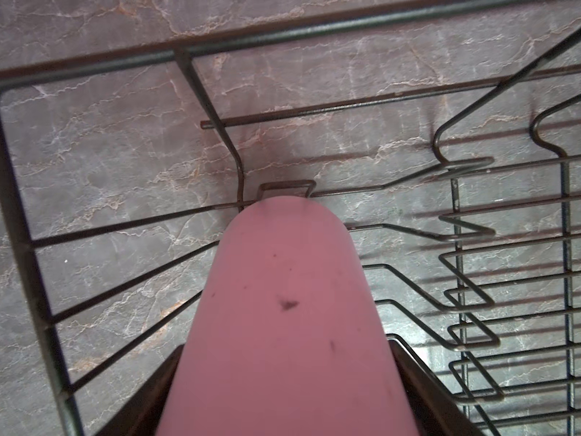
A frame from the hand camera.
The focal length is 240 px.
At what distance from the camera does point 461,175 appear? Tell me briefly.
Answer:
Point 461,175 appears at a camera distance of 7.5 in.
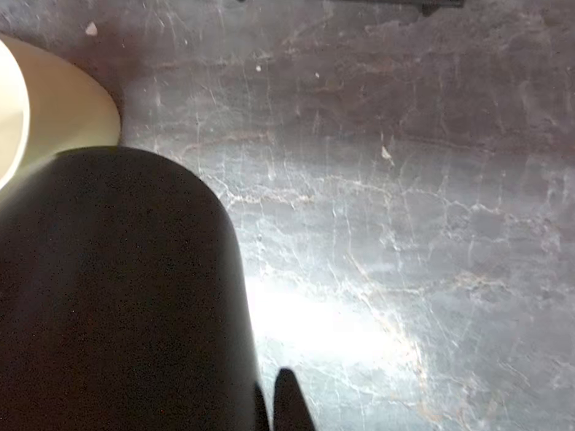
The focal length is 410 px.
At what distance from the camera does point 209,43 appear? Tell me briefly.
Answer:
Point 209,43 appears at a camera distance of 10.3 in.
